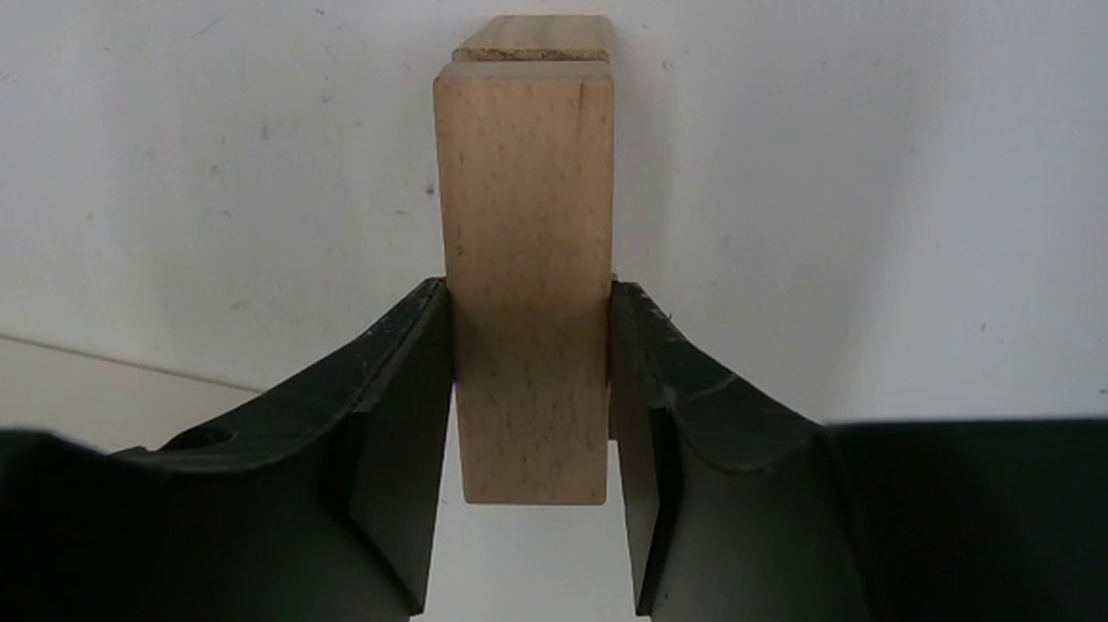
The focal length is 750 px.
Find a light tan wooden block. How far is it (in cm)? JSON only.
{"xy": [525, 128], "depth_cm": 12.5}
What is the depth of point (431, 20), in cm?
19.5
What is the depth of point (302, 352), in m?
0.23
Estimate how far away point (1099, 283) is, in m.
0.21
